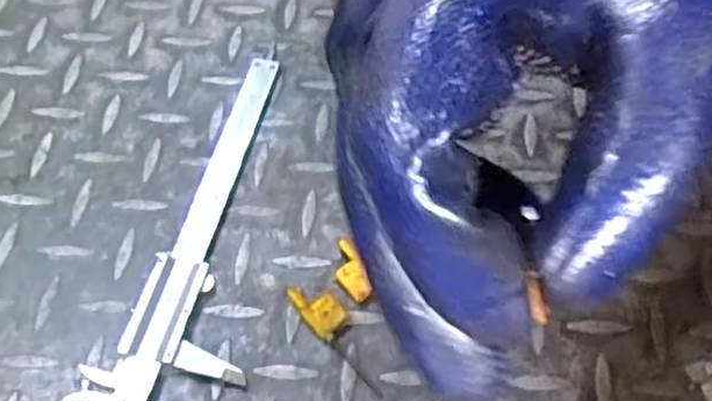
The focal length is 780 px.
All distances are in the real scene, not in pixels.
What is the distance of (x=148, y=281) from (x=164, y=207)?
1.79 inches

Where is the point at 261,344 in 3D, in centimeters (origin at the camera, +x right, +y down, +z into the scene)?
(-4.5, 6.8, 37.0)

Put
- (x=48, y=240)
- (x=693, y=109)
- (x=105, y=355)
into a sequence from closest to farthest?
(x=693, y=109) → (x=105, y=355) → (x=48, y=240)

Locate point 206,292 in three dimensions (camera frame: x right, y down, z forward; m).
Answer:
(-0.073, 0.045, 0.381)

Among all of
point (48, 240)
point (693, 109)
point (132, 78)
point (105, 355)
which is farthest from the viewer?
point (132, 78)

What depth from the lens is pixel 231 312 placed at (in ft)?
1.237

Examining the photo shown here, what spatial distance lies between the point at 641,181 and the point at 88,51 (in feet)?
1.247

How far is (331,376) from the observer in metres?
0.362

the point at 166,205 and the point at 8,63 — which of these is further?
the point at 8,63

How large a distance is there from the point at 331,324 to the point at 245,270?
5.3 cm

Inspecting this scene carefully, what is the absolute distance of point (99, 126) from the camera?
17.46 inches

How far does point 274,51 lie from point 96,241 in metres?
0.155

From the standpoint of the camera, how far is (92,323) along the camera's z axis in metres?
0.369

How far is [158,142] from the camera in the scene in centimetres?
43.4

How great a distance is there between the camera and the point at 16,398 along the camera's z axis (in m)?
0.347

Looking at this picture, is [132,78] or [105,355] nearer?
[105,355]

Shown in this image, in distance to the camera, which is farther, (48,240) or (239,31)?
(239,31)

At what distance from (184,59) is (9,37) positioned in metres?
0.105

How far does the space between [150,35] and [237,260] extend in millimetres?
167

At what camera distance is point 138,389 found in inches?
13.81

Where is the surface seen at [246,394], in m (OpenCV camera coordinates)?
(-0.050, 0.089, 0.355)

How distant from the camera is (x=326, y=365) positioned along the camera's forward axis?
36.5cm

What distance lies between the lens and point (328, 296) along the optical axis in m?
0.383
